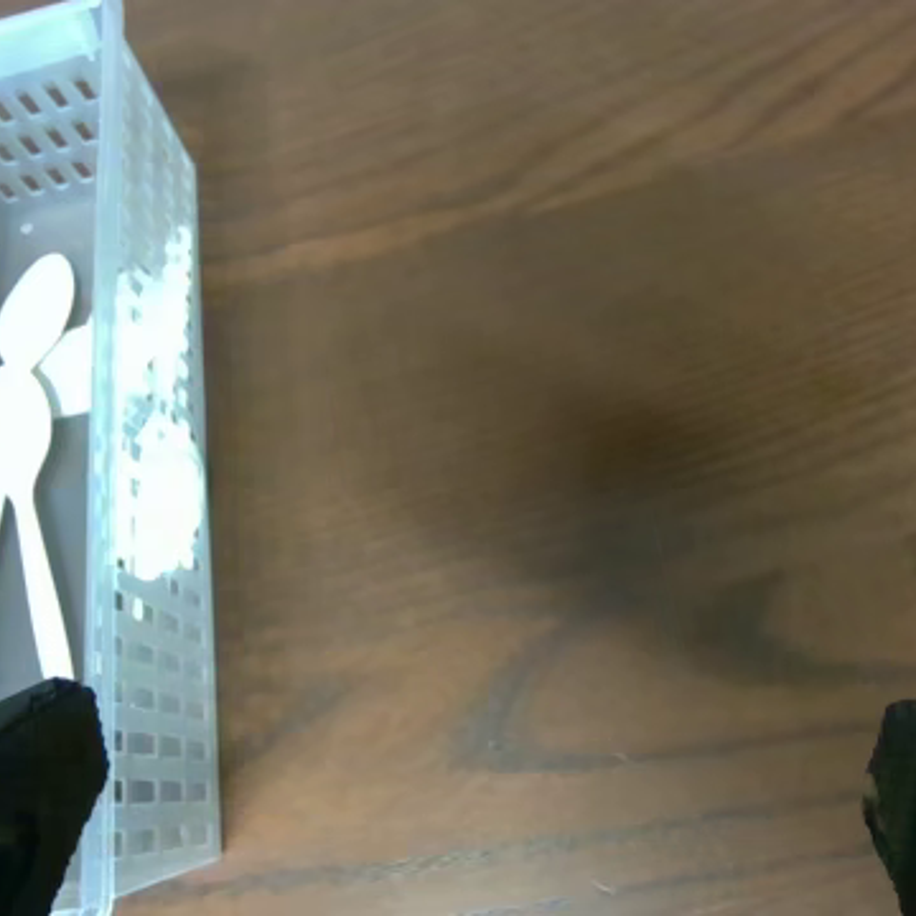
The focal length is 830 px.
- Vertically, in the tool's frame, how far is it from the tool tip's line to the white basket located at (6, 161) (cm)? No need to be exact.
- Target offset 4 centimetres up.
